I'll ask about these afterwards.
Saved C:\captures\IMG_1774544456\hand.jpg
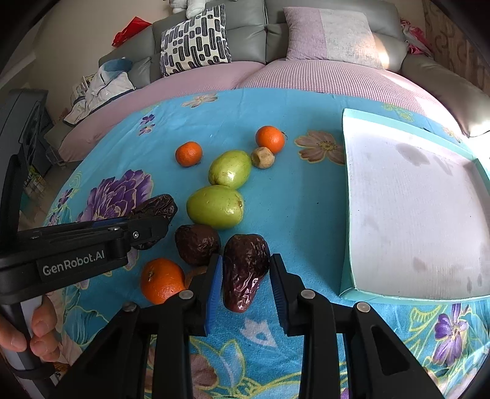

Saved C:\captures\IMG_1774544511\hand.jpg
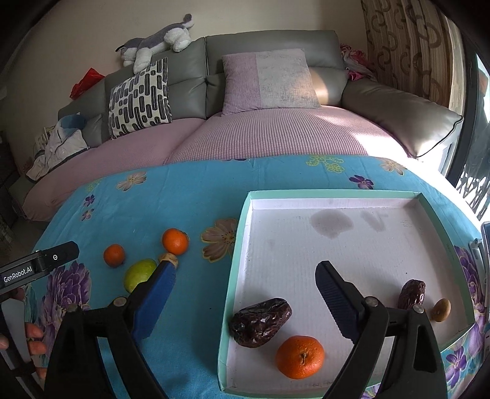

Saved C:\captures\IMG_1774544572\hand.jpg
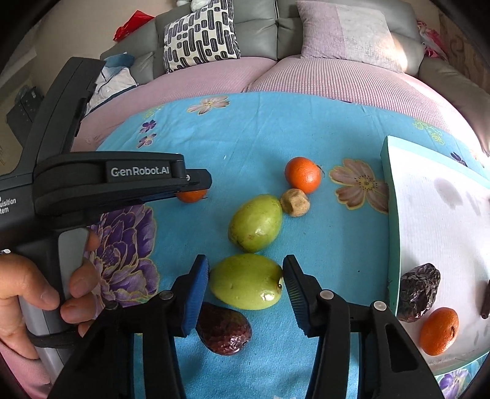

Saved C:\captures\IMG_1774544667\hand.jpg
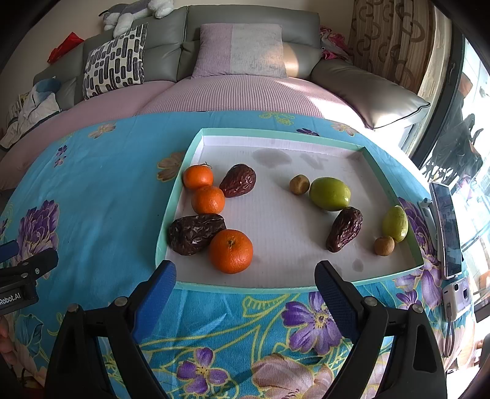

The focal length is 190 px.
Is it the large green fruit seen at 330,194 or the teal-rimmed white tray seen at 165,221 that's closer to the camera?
teal-rimmed white tray

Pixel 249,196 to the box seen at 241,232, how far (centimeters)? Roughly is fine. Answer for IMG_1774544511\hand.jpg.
6

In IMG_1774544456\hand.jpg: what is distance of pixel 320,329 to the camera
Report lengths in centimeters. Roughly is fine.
6

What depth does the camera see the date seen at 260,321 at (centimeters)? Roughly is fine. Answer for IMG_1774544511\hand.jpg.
13

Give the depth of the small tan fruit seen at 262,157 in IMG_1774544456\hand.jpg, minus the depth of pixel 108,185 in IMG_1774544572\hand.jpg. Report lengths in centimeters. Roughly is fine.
13

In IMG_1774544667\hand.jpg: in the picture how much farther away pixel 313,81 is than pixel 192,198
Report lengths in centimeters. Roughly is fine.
55

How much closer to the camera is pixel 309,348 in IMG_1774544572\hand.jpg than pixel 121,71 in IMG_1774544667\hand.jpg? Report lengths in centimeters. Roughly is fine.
46

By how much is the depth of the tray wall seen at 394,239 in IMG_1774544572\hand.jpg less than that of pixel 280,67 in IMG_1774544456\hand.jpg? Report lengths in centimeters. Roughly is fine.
37

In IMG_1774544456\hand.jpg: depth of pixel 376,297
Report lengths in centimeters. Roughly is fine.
8

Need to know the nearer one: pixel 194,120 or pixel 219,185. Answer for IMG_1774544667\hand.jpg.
pixel 219,185

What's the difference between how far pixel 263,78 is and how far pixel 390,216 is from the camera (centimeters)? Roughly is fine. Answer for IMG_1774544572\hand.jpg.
27

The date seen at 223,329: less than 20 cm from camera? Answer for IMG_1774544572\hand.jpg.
Yes

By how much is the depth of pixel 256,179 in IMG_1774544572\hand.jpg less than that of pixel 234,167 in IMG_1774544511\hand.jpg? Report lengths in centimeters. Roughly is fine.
17

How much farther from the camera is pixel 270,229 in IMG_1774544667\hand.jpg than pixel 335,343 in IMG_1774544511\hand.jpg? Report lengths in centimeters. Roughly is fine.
7

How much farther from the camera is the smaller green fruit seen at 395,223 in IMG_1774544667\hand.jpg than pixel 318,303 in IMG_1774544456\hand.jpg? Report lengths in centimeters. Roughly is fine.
10

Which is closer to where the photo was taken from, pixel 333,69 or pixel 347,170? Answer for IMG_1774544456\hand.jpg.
pixel 347,170

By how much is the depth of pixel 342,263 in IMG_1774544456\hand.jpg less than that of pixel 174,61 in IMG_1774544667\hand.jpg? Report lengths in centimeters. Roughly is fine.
58

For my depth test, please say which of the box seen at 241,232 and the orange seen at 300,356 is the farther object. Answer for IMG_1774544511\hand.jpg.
box

